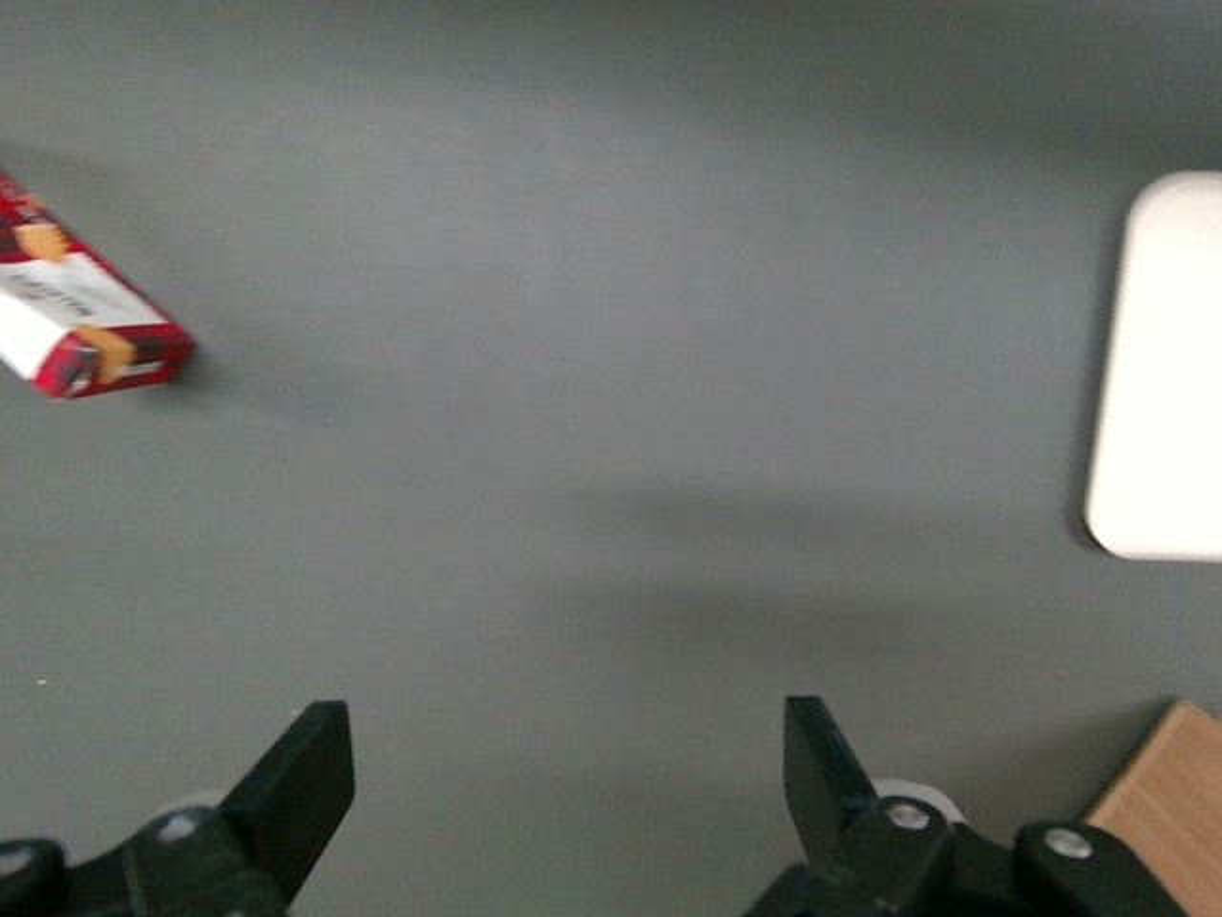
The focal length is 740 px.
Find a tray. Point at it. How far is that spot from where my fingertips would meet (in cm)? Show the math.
Where the fingertips would meet: pixel (561, 706), depth ≈ 16.3 cm
Tray: pixel (1165, 373), depth ≈ 51.9 cm
Forward = object depth − fingertip depth = 51.9 − 16.3 = 35.6 cm
Right of the fingertips ≈ 40.0 cm
Down from the fingertips ≈ -11.9 cm
Distance = √(forward² + right² + down²) = √(35.6² + 40.0² + (-11.9)²) = 54.9 cm
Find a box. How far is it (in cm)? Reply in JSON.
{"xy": [81, 329], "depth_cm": 44.6}
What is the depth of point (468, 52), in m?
0.487
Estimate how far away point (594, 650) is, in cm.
57.3
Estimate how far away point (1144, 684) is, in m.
0.571
